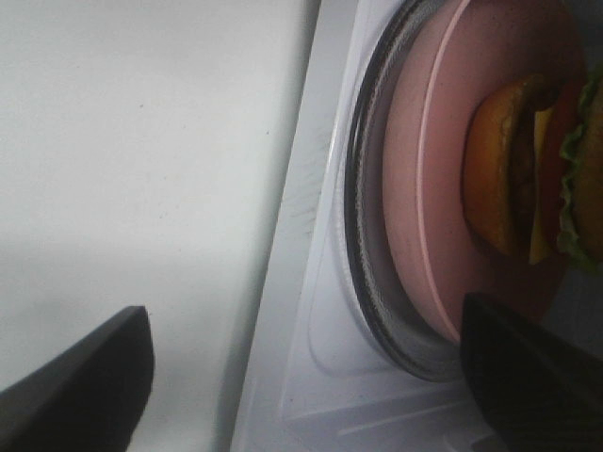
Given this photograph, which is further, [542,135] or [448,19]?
[542,135]

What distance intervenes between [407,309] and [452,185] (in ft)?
0.240

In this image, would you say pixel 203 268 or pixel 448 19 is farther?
pixel 203 268

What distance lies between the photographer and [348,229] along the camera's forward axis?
21.9 cm

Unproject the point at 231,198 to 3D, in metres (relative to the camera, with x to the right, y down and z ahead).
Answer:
(-0.036, -0.005, 0.241)

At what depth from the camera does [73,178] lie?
0.635 ft

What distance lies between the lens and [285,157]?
0.259 m

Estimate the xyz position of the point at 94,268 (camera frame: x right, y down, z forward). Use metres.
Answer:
(-0.089, 0.026, 0.203)

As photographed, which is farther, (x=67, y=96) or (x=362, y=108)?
(x=362, y=108)

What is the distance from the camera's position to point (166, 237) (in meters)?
0.222

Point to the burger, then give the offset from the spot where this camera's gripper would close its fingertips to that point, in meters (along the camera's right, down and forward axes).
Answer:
(513, 178), offset (0.109, -0.047, 0.123)

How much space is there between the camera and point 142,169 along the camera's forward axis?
0.211 metres

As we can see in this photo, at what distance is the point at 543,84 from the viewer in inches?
10.17

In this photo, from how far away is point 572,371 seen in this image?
0.085m

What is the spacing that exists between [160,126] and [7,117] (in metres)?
0.059

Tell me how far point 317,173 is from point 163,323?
0.103 metres

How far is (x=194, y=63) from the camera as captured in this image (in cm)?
22.0

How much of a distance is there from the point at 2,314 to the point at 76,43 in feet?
0.360
